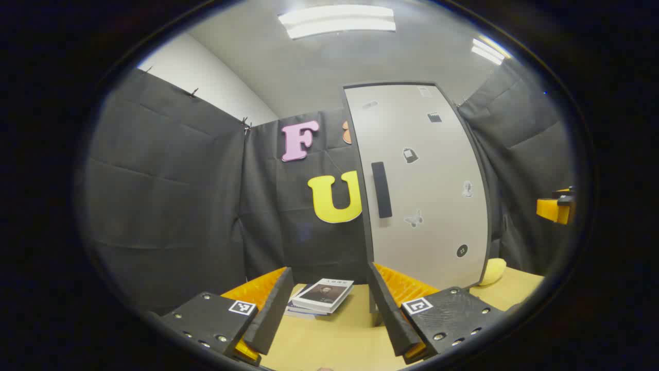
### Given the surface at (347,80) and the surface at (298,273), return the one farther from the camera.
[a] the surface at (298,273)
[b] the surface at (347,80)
[b] the surface at (347,80)

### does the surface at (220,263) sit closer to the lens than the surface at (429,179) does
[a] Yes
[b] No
[b] No

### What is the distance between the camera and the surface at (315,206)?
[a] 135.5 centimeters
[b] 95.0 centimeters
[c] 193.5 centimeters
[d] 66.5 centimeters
[b] 95.0 centimeters

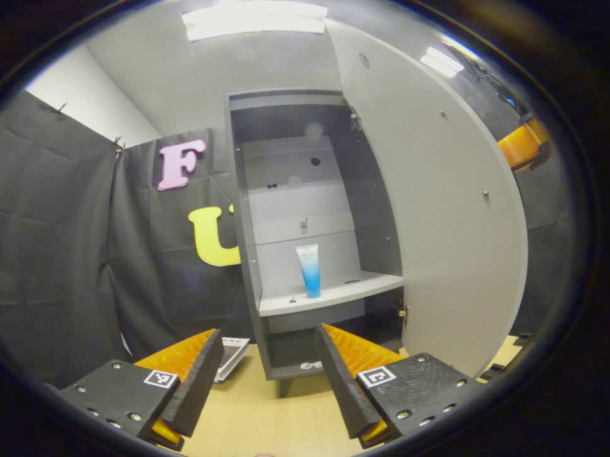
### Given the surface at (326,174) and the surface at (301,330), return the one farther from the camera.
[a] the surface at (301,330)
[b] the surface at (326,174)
[b] the surface at (326,174)

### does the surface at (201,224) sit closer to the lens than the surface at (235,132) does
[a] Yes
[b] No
[b] No

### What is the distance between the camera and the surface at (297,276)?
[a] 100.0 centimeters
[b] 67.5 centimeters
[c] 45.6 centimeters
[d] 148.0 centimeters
[b] 67.5 centimeters

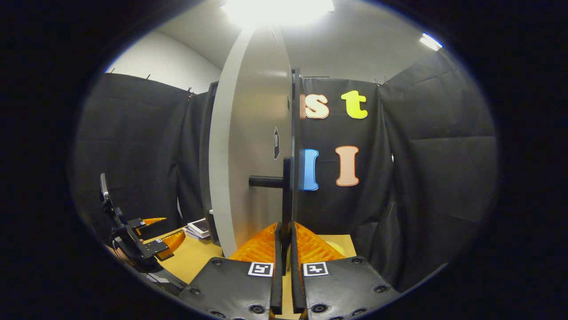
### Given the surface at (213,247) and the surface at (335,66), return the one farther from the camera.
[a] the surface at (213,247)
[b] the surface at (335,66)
[b] the surface at (335,66)

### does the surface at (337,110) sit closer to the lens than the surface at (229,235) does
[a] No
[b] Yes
[a] No

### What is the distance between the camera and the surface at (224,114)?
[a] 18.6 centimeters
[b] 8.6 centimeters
[b] 8.6 centimeters

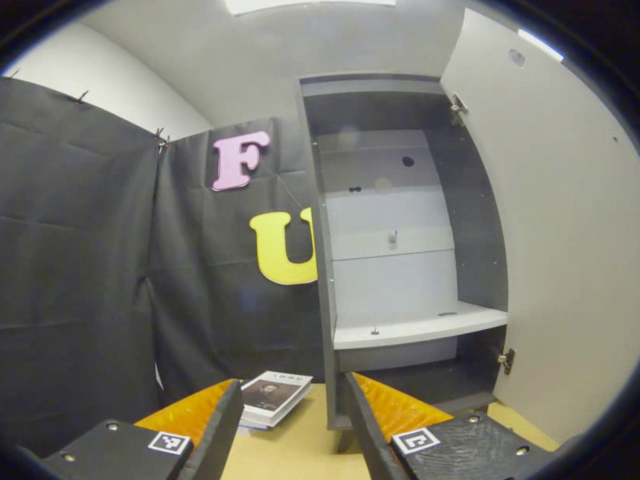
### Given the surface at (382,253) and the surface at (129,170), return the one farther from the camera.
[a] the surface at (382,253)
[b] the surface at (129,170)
[b] the surface at (129,170)

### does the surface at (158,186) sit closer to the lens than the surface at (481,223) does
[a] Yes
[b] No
[b] No

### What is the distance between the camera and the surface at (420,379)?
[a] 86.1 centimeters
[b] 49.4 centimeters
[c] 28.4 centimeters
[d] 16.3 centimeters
[b] 49.4 centimeters

